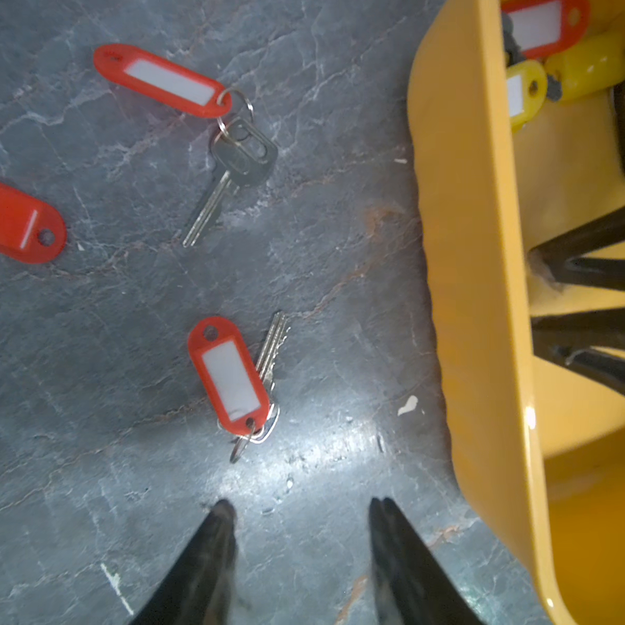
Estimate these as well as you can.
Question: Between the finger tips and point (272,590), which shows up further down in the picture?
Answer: point (272,590)

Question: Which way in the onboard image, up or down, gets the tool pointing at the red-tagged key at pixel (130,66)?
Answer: up

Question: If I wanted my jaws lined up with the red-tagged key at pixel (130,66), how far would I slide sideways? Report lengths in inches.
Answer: left by 2.4

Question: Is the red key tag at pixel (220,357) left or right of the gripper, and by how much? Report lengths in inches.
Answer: left by 1.3

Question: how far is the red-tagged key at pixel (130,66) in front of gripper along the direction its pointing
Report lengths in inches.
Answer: 3.4

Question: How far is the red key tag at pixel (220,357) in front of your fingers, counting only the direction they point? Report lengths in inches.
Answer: 2.3

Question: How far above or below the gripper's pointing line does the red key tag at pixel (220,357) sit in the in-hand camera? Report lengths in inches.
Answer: up by 0.3

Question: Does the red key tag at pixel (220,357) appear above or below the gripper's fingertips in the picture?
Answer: above

